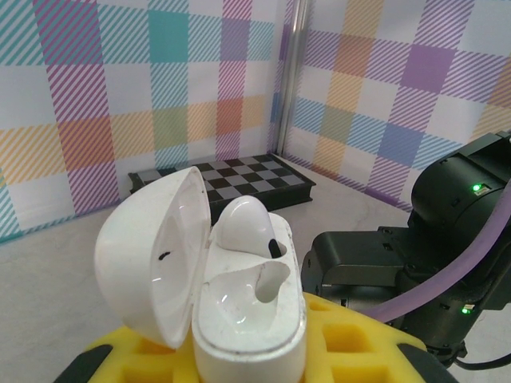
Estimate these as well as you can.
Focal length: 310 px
Operator: Pulled directly away from the camera, would the earbud near column 243, row 225 lead the way ahead of the lid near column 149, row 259?
Robot: Yes.
Operator: Which direction would be a mistaken instruction for sliding from the lid over to the earbud near column 243, row 225 in this image, right or left?
Robot: Left.
Operator: If this image were shown on a transparent display and viewed from its front, is the lid to the right or left of the earbud near column 243, row 225?
Robot: Left.
Operator: If the camera focused exactly on the earbud near column 243, row 225, would the lid be blurred because it lies in front of the focus or behind the focus?
Robot: In front of the focus.
